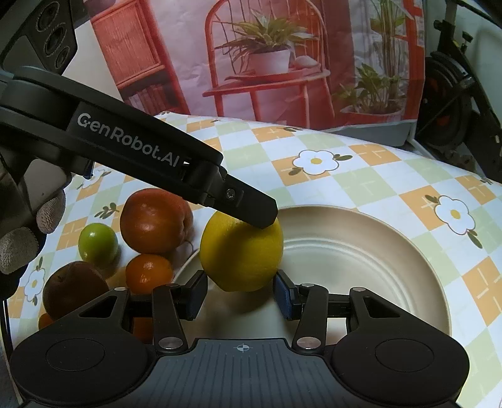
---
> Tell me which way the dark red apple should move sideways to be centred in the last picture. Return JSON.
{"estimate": "right"}
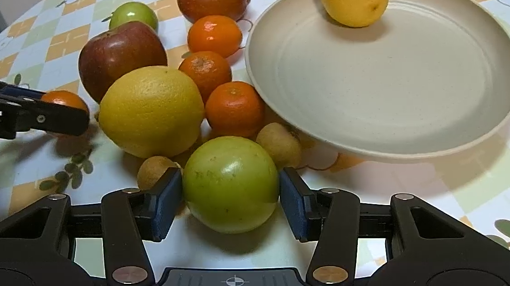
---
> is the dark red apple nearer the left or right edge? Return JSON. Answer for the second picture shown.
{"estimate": "left"}
